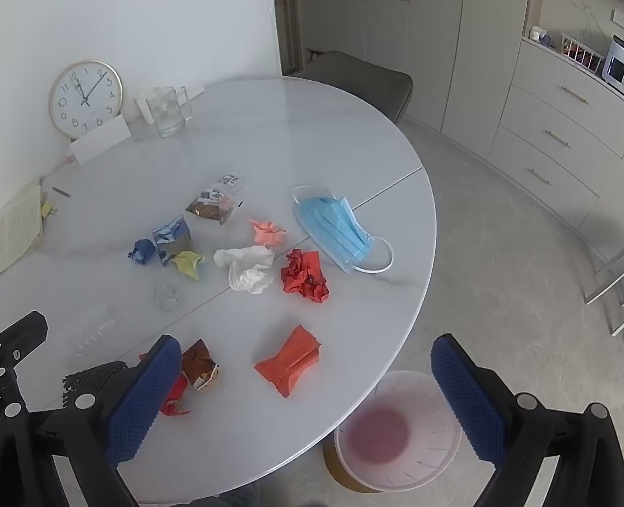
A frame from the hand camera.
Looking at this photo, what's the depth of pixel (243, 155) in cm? 62.0 cm
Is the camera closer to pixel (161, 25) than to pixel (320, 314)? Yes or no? no
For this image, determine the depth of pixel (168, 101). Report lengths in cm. 64.4 cm
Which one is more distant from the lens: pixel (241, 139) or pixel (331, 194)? pixel (241, 139)
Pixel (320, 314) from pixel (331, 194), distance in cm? 23.1 cm
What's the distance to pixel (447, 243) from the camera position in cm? 137.3 cm
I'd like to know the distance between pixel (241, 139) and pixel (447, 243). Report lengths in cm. 111.4 cm
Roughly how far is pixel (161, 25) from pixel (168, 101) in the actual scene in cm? 32.7 cm
